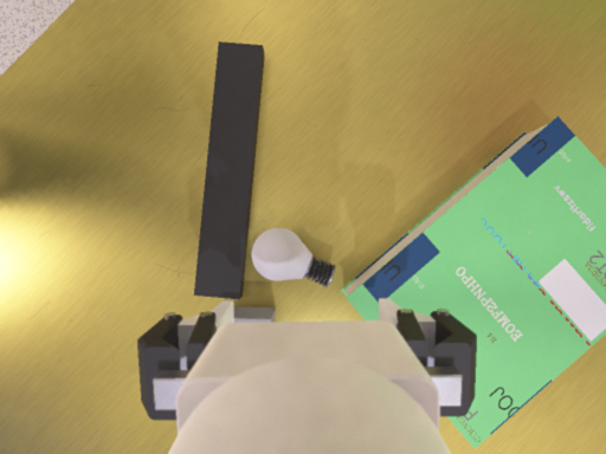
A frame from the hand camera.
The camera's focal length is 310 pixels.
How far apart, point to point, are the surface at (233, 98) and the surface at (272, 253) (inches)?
4.4 inches

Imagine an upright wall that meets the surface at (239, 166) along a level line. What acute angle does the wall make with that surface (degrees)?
90 degrees

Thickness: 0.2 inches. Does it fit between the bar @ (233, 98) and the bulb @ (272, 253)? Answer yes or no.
yes

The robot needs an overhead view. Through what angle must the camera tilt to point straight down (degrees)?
2 degrees

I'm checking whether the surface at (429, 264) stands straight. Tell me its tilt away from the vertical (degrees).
90 degrees

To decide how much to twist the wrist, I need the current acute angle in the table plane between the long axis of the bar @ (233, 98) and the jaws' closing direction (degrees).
84 degrees

